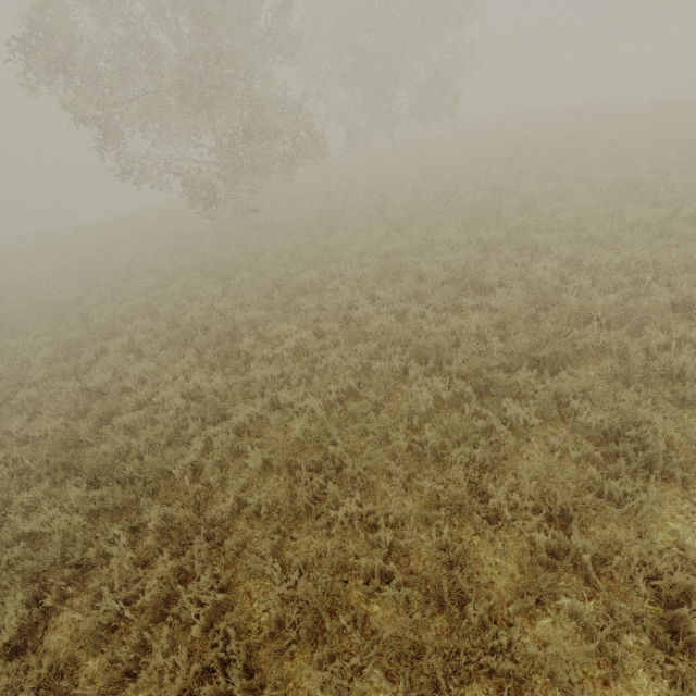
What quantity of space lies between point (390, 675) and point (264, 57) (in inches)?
907

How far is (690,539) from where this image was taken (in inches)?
133

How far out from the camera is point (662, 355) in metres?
5.21

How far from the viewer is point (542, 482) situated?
13.9 ft

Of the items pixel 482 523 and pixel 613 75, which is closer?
pixel 482 523

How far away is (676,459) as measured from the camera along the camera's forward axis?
13.0ft

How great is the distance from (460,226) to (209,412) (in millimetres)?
9440

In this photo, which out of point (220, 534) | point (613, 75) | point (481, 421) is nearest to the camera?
point (220, 534)

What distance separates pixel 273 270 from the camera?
1106 centimetres

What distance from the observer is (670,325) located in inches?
222

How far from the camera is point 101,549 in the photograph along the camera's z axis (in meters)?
4.61

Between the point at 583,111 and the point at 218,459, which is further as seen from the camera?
the point at 583,111

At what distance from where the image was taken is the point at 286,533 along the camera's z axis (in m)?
4.52

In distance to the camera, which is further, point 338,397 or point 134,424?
point 134,424

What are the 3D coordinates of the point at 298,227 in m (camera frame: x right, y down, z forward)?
(-2.16, -5.24, 15.16)

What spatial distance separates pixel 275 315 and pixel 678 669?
8.59 m

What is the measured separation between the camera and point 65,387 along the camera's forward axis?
328 inches

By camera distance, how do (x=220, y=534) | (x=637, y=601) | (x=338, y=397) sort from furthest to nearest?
(x=338, y=397), (x=220, y=534), (x=637, y=601)

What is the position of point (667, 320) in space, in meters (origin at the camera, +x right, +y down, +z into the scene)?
(5.17, -0.45, 5.64)

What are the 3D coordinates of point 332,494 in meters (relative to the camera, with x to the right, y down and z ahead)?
(-0.21, 1.96, 4.67)

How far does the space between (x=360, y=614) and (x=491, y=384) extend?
12.5ft

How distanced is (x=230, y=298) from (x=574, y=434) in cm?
848
